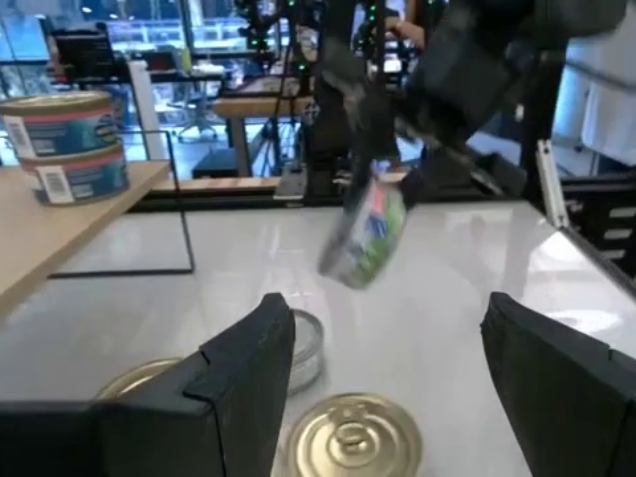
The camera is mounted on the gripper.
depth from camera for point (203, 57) 381.1 cm
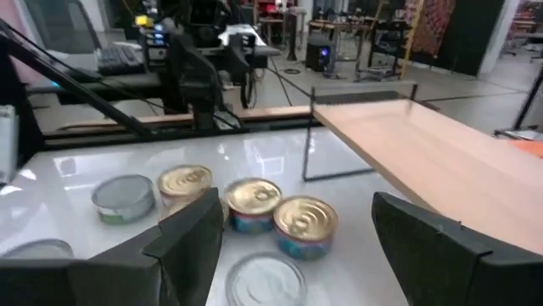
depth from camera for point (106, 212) 39.9 cm
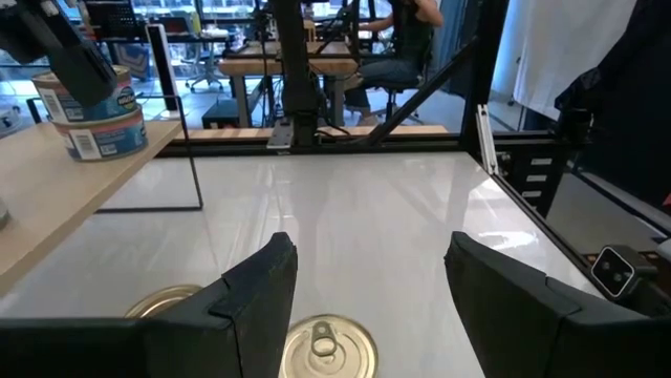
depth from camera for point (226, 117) 217.3 cm
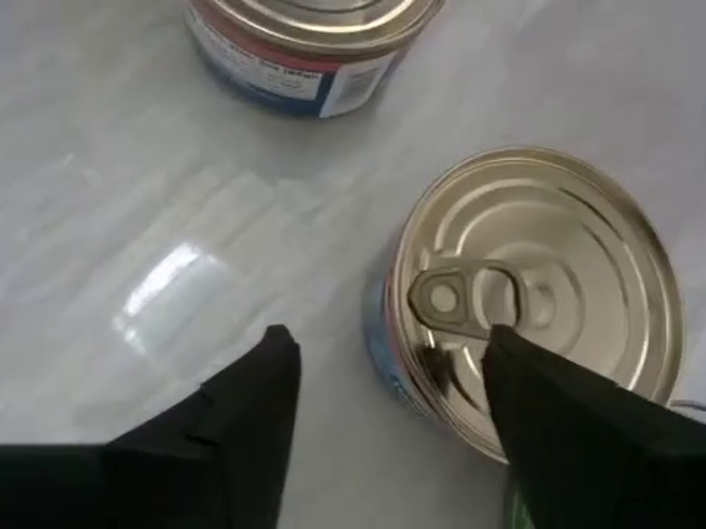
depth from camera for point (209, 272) 15.1 cm
